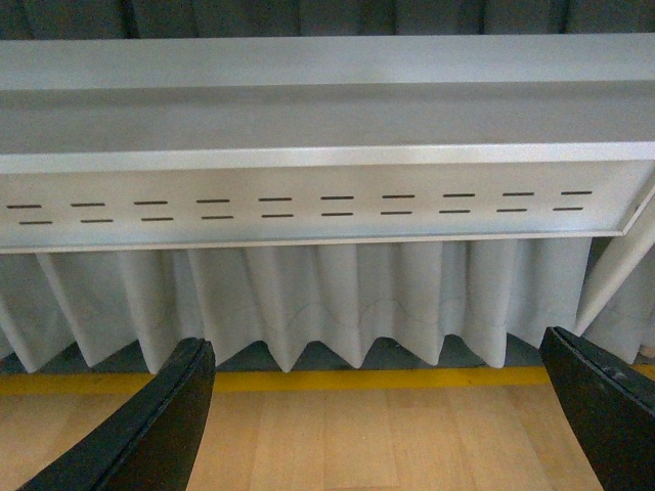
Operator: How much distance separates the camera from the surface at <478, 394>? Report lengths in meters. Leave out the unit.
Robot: 0.758
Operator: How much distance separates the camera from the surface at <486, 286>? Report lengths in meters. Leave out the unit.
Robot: 0.730
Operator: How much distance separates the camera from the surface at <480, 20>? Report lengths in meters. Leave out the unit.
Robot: 0.547
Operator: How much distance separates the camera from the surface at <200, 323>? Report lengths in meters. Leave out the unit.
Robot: 0.758
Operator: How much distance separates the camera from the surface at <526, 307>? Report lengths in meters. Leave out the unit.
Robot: 0.766
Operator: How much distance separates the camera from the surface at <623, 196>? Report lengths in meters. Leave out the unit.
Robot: 0.562
